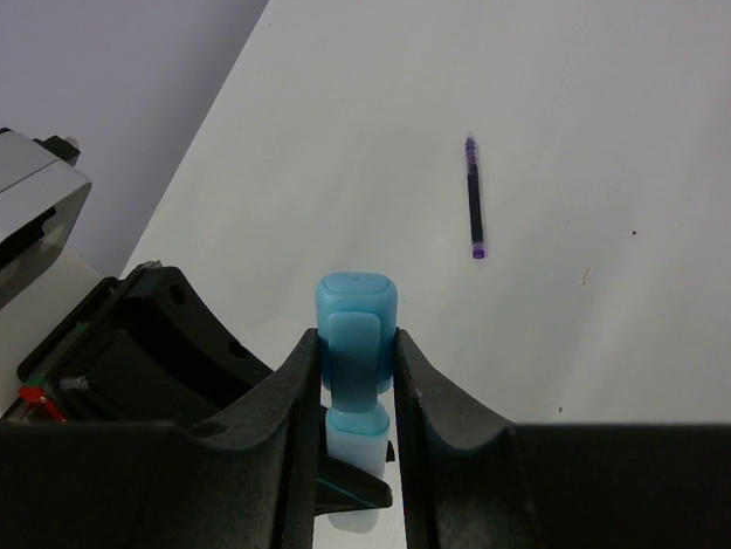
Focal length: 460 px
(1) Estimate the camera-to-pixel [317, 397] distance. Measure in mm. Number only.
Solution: 110
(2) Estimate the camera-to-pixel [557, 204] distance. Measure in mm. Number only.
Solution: 360
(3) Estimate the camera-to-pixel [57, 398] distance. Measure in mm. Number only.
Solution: 127
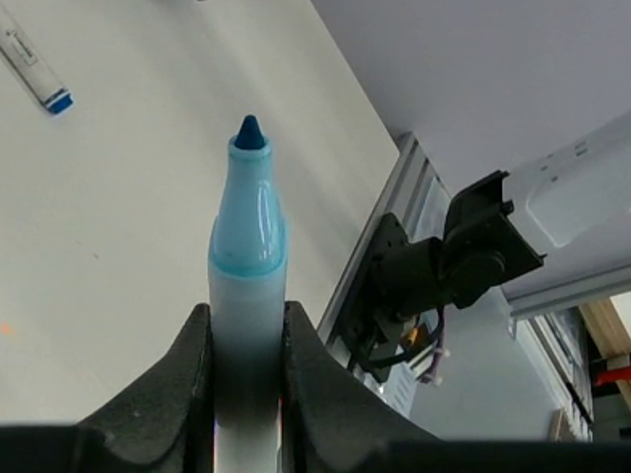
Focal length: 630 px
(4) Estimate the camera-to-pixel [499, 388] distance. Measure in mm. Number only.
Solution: 783
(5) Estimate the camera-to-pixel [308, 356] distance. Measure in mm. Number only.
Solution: 107
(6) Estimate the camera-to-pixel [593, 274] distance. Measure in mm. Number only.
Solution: 893
